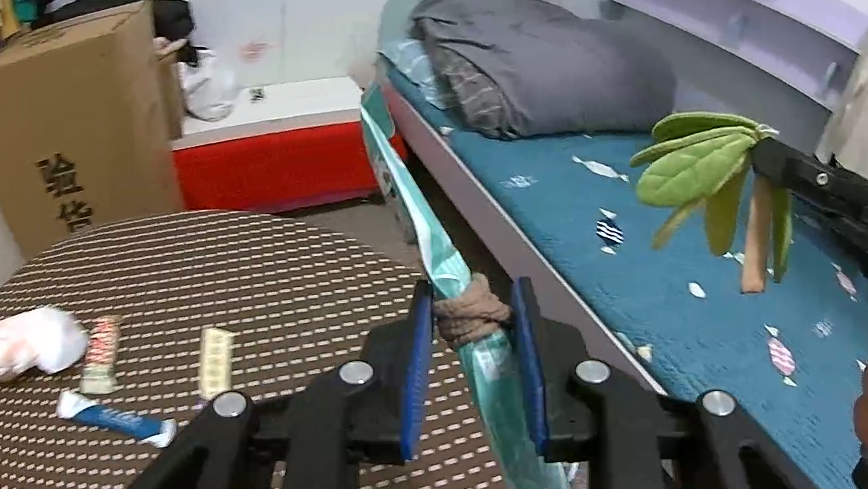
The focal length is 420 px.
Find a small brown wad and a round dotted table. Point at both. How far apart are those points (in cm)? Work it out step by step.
Small brown wad: at (470, 318), depth ~ 11.0 cm
Round dotted table: at (208, 250), depth ~ 33.8 cm
Gap across the image ~ 25.0 cm
Depth gap = 33.8 - 11.0 = 22.8 cm
Straight-line distance = sqrt(gap across the image**2 + depth gap**2) = sqrt(25.0**2 + 22.8**2) = 33.8 cm
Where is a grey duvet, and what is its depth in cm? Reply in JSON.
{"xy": [534, 66], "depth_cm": 116.9}
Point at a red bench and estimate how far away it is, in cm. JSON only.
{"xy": [276, 155], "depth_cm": 120.9}
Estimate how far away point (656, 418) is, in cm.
6.4
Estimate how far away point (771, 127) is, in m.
1.346
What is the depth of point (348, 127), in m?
1.304
